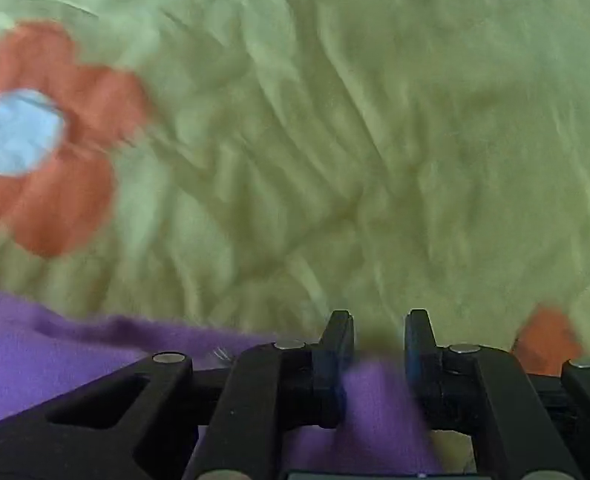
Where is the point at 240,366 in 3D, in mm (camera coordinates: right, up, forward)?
(-10, -23, 98)

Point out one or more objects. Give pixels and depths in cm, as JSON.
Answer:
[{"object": "bed", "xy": [320, 30], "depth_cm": 22.6}]

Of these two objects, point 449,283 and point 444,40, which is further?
point 444,40

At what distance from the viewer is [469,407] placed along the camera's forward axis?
0.093m

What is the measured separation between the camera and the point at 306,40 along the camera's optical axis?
0.722 feet

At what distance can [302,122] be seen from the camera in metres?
0.200

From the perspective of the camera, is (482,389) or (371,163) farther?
(371,163)

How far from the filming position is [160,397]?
83 mm

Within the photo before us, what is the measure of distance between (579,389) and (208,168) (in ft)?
0.443

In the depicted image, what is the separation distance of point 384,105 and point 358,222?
0.186ft

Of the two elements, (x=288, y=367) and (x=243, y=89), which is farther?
(x=243, y=89)

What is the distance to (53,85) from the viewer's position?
0.179 metres

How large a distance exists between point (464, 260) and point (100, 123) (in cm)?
13.6

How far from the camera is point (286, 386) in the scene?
0.097m

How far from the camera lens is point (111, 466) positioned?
67 mm

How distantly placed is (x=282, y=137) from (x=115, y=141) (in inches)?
2.32

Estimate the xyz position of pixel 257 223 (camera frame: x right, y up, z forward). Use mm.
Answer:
(-12, 5, 177)

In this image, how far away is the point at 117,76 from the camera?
188mm
